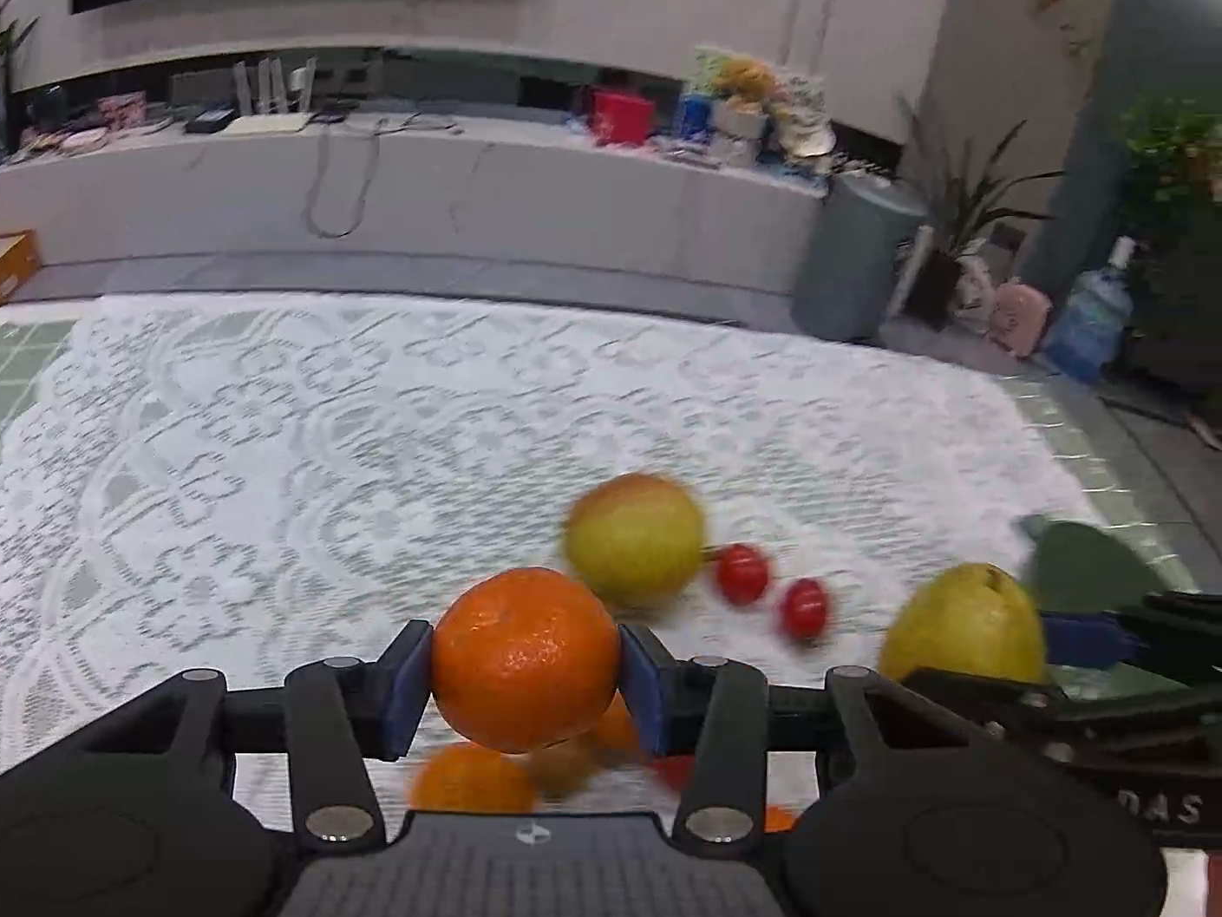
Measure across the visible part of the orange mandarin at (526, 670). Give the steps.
True span ≈ 4.3 cm
Edge pixels: (526, 568), (526, 753)
Apparent span = 753 - 568 = 185 px
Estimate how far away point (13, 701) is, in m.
0.21
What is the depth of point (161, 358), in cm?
41.3
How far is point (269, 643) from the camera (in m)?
0.27
